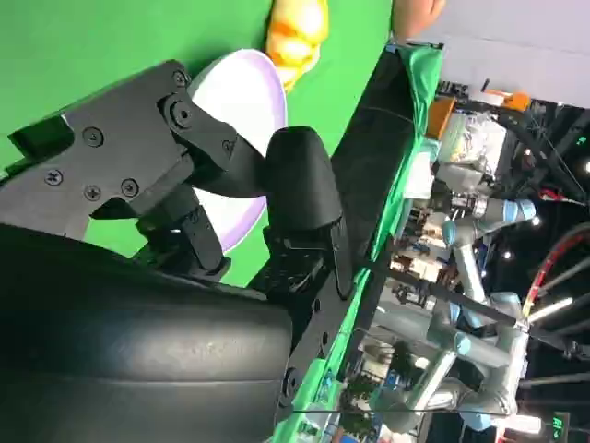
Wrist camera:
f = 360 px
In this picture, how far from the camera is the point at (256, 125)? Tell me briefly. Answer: In camera coordinates, the point at (256, 125) has a depth of 36.6 centimeters.
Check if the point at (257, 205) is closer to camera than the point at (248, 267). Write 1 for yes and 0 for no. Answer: 1
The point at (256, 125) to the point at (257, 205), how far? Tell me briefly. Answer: Between the point at (256, 125) and the point at (257, 205), the distance is 8.2 centimeters.
